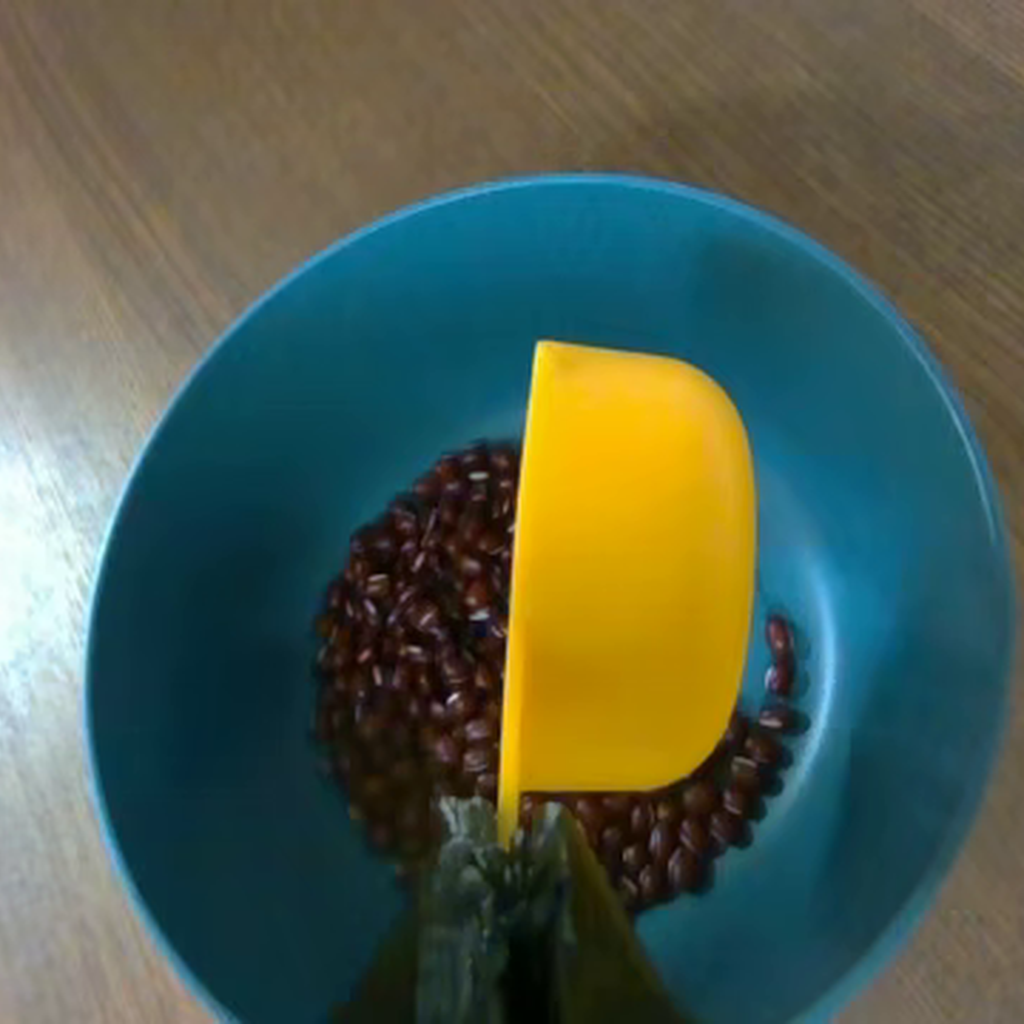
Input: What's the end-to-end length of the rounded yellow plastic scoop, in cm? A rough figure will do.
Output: 5
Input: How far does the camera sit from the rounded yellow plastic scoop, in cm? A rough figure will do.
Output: 11
